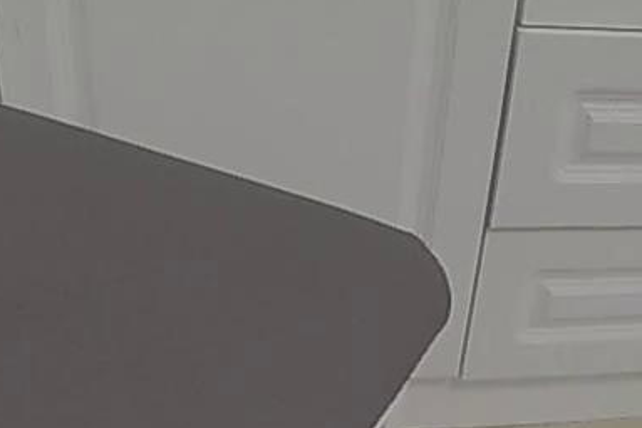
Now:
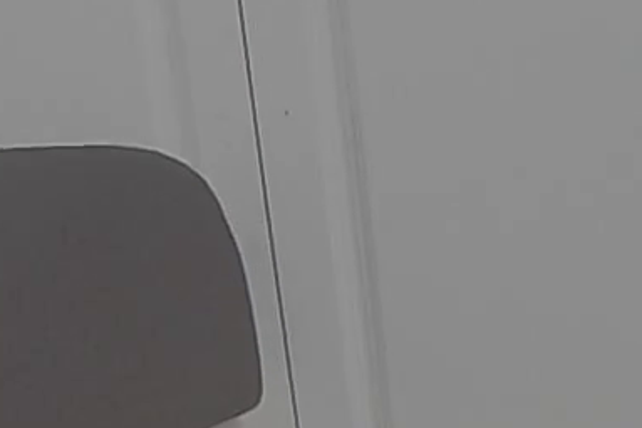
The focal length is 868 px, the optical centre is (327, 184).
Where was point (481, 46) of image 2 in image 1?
out of view
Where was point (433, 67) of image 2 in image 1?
out of view
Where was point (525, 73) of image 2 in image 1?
out of view
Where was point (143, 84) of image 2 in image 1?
out of view
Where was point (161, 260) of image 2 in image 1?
out of view
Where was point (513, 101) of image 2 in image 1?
out of view
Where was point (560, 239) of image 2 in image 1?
out of view
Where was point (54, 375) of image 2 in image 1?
out of view
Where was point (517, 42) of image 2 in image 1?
out of view
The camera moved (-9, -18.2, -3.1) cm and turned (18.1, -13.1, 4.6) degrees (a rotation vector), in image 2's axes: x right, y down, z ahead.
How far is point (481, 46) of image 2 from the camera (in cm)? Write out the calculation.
Same point in image 1: out of view, so can't triangulate
Estimated depth ≈ 60.0 cm
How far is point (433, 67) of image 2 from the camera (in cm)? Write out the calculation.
Same point in image 1: out of view, so can't triangulate
Estimated depth ≈ 60.8 cm
